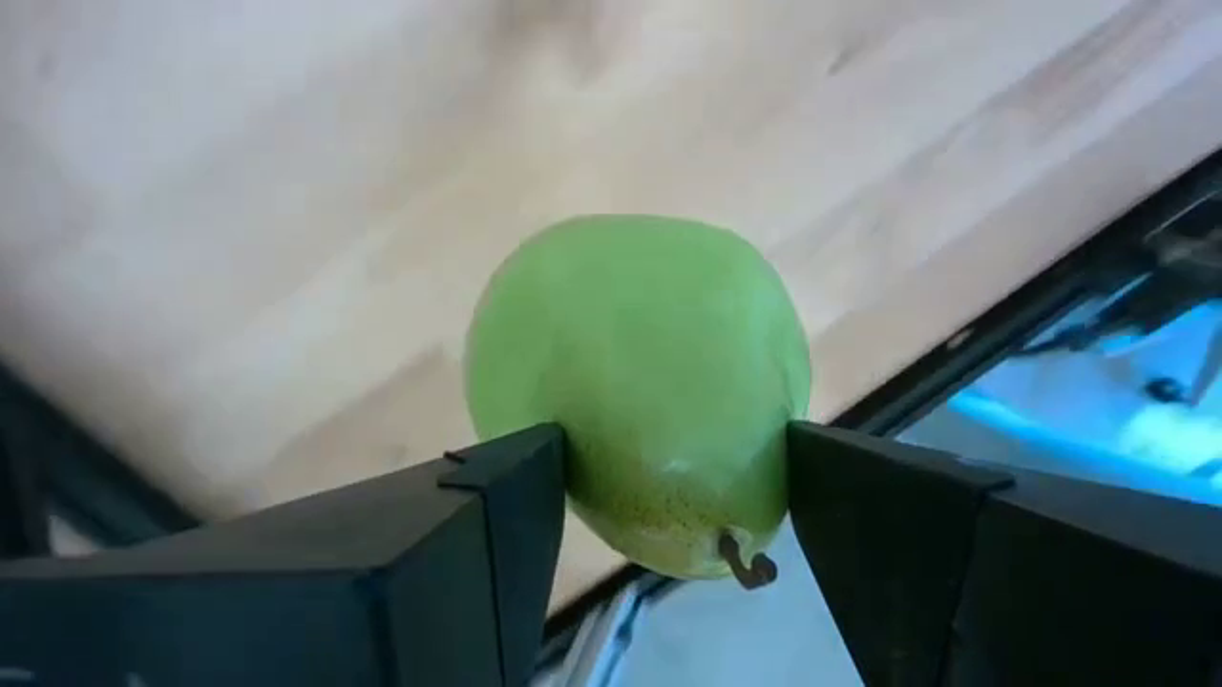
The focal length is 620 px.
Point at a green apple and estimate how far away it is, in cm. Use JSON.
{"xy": [640, 382], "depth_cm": 10.6}
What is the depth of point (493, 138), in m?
0.222
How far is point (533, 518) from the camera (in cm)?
8.3
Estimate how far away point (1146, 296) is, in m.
0.275
